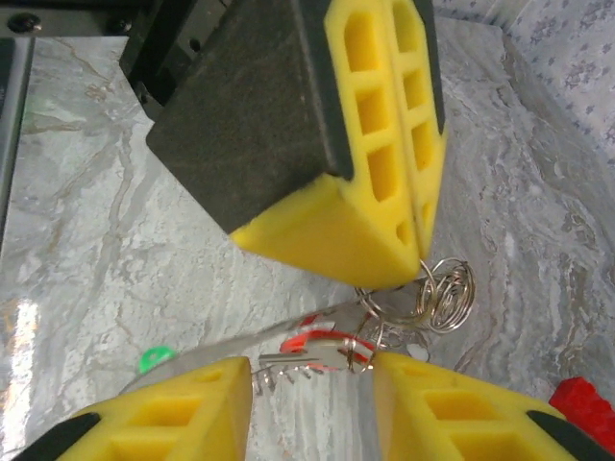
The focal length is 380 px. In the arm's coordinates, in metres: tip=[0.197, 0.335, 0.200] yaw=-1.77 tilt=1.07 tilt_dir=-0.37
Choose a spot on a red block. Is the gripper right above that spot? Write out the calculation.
Red block: pixel (575, 398)
Going straight down, the gripper lands at: (230, 442)
Offset right in the image ≈ 0.272 m
Offset up in the image ≈ 0.031 m
Image right, in the arm's axes = (cos(yaw), sin(yaw)) = (cos(-1.77), sin(-1.77)) = (-0.198, -0.980)
Image up, in the arm's axes = (-sin(yaw), cos(yaw)) = (0.980, -0.198)
Move = offset right × image right + offset up × image up = 0.272 × (-0.198, -0.980) + 0.031 × (0.980, -0.198) = (-0.023, -0.273) m
Goal = tip + move = (0.197, 0.335) + (-0.023, -0.273) = (0.174, 0.062) m
Length of the move = √((-0.023)² + (-0.273)²) = 0.274 m
Lined up (within 0.02 m)? 0.274 ≥ 0.02, so no
